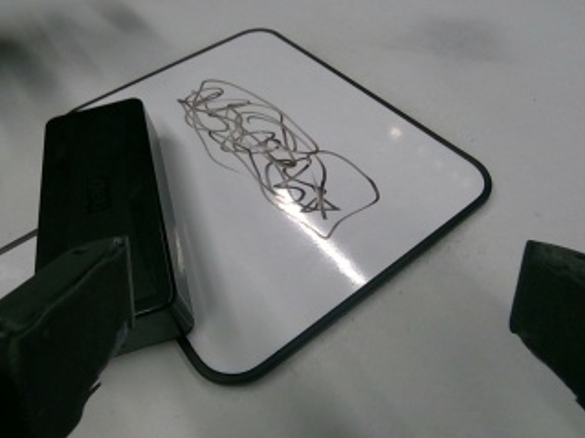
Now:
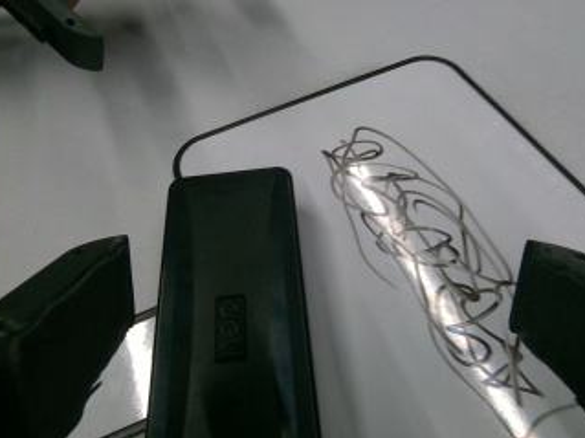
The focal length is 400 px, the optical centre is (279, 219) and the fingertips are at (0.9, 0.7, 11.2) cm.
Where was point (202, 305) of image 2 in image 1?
[76, 183]
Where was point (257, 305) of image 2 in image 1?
[117, 178]
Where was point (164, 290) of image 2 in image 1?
[46, 179]
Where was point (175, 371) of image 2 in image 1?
[57, 223]
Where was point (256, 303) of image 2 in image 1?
[117, 177]
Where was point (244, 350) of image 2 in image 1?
[109, 203]
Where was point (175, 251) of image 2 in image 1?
[53, 157]
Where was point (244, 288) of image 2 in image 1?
[107, 170]
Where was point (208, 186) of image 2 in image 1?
[78, 117]
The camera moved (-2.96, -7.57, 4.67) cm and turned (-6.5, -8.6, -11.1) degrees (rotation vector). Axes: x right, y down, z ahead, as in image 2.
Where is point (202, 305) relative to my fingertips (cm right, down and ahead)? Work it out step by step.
In image 1: (76, 183)
Lens distortion: small
Without the rotation = (76, 183) rotated by (6.5, 8.6, 11.1) degrees = (157, 109)
Disparity in y = 109 - 305 = -196 px
Pixels from centre = 109 - 219 = -110 px
Depth = (focal length * move down - pixels from centre * move ahead) / disparity = (400 * (-7.57) - (-110) * 4.67) / (-196) = (-3028 - (-513.7)) / (-196) = -2514.3 / (-196) = 12.8 cm
Right of the camera = (x - centre x) * depth / focal length = (202 - 279) * 12.8 / 400 = -2.5 cm
Down from the camera = (y - centre y) * depth / focal length = (305 - 219) * 12.8 / 400 = 2.8 cm
Offset = (right, down, depth) - fingertips = (-2.5, 2.8, 12.8) - (0.9, 0.7, 11.2) = (-3.4, 2.1, 1.6) cm
If I closed now, would that point be between the fingertips? no
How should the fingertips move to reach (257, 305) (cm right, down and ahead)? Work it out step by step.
In image 1: (117, 178)
Lens distortion: small
Without the rotation = (117, 178) rotated by (6.5, 8.6, 11.1) degrees = (195, 110)
Disparity in y = 110 - 305 = -195 px
Pixels from centre = 110 - 219 = -109 px
Depth = (focal length * move down - pixels from centre * move ahead) / disparity = (400 * (-7.57) - (-109) * 4.67) / (-195) = (-3028 - (-509.03)) / (-195) = -2518.97 / (-195) = 12.9 cm
Right of the camera = (x - centre x) * depth / focal length = (257 - 279) * 12.9 / 400 = -0.7 cm
Down from the camera = (y - centre y) * depth / focal length = (305 - 219) * 12.9 / 400 = 2.8 cm
Offset = (right, down, depth) - fingertips = (-0.7, 2.8, 12.9) - (0.9, 0.7, 11.2) = (-1.6, 2.1, 1.7) cm
If I closed now, would that point be between the fingertips? no
